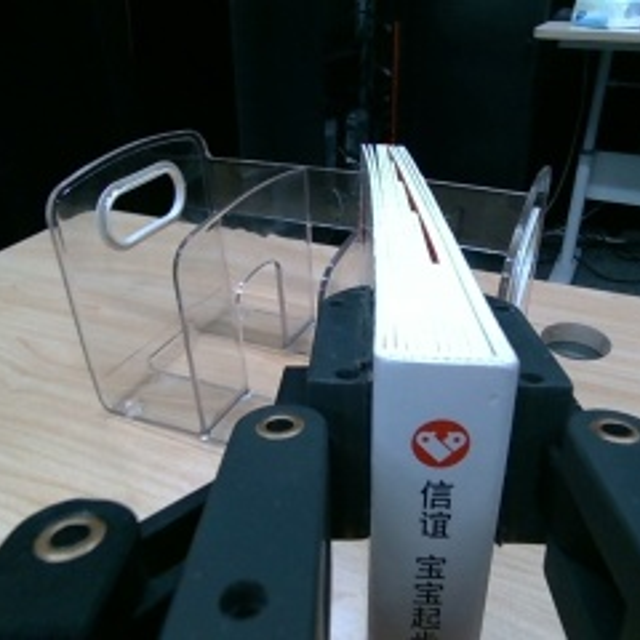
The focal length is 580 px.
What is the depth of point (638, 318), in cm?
45.1
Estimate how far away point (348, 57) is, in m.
1.680
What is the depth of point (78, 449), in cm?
34.2
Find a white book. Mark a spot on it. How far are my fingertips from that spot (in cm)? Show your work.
Where the fingertips would meet: at (413, 353), depth ≈ 11.2 cm
White book: at (444, 361), depth ≈ 7.0 cm
Forward = object depth - fingertip depth = 7.0 - 11.2 = -4.2 cm
Right of the fingertips ≈ 0.0 cm
Down from the fingertips ≈ -0.1 cm
Total distance = √(forward² + right² + down²) = √((-4.2)² + 0.0² + (-0.1)²) = 4.2 cm
